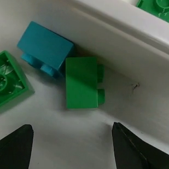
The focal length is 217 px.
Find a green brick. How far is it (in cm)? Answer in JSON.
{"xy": [84, 83], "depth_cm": 13.1}
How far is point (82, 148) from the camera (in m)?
0.16
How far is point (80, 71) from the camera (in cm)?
13.2
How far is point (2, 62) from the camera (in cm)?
14.8
